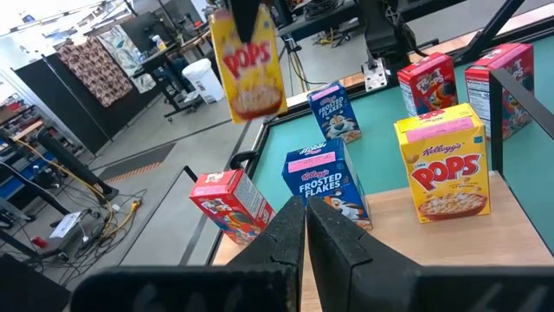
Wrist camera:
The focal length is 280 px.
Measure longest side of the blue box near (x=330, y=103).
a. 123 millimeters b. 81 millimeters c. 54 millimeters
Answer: a
